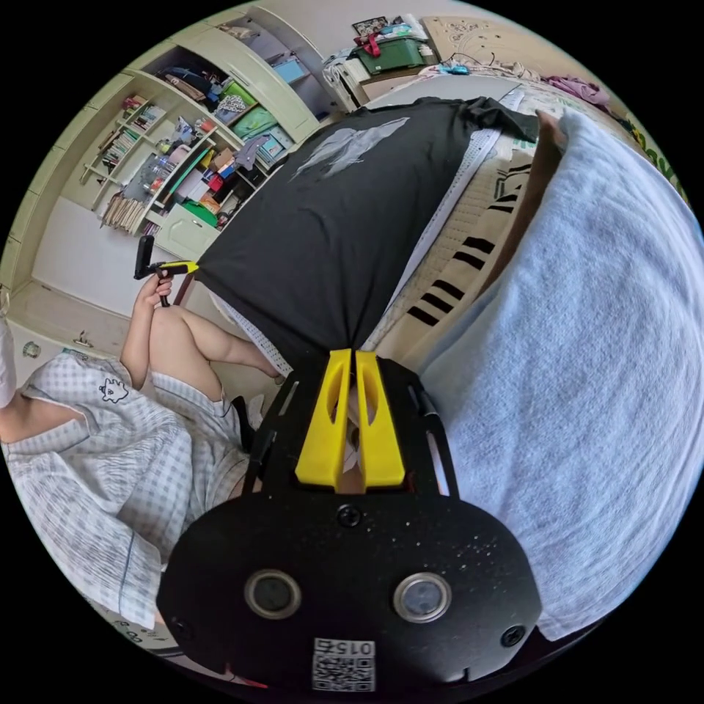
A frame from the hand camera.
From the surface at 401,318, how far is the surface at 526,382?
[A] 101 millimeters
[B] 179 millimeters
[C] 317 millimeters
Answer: B
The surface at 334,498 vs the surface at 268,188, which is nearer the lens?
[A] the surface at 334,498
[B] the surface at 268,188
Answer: A
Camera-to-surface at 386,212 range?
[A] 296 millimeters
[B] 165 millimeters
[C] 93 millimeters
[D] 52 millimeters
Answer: A
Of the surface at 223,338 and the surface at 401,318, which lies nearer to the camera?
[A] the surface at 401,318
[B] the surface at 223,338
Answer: A
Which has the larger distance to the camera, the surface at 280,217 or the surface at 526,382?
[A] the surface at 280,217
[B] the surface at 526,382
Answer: A
